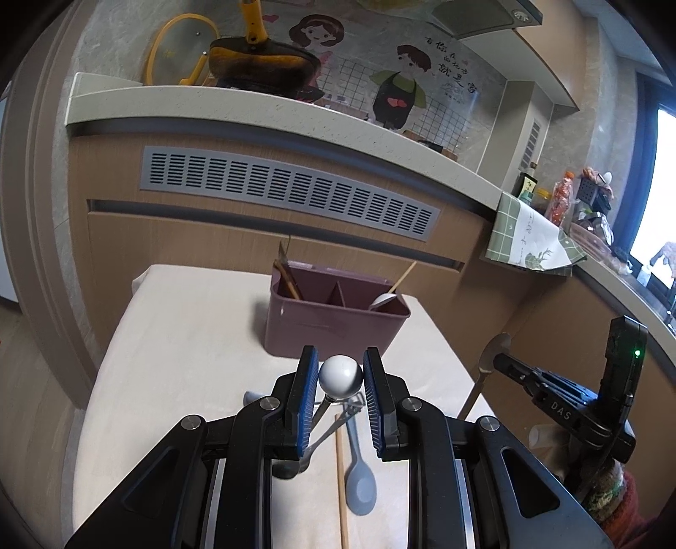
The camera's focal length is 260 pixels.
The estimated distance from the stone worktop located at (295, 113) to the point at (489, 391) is 110.5 centimetres.
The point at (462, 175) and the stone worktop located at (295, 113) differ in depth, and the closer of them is the stone worktop located at (295, 113).
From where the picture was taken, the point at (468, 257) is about 61.1 centimetres away.
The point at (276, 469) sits 21.1 centimetres from the camera.
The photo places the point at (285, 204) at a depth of 43.7 centimetres.
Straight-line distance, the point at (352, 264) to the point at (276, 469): 41.4 centimetres.
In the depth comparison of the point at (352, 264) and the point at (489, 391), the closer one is the point at (352, 264).
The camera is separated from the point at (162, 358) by 27.0 centimetres.
